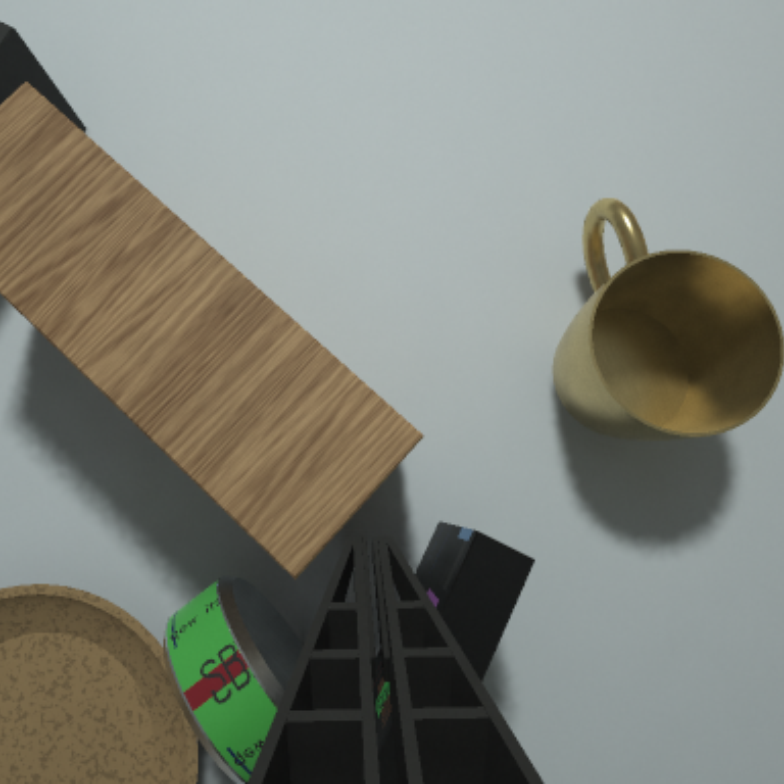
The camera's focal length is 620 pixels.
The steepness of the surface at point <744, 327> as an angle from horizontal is 88 degrees.
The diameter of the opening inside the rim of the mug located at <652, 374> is 0.078 metres.
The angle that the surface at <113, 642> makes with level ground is 29 degrees.
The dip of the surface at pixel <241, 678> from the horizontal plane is 10 degrees.
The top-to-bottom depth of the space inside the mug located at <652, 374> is 0.062 metres.
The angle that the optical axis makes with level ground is 80 degrees.
